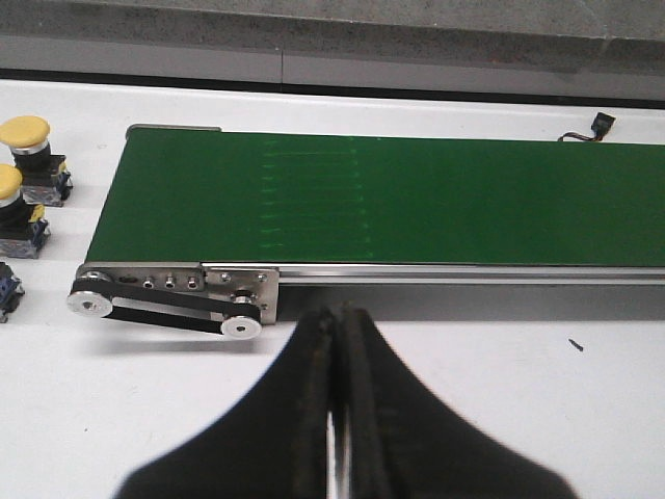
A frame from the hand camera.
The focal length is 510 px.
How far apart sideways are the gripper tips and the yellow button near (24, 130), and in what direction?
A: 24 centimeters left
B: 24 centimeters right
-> A
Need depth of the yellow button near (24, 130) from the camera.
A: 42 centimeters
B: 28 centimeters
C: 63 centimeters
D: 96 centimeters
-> A
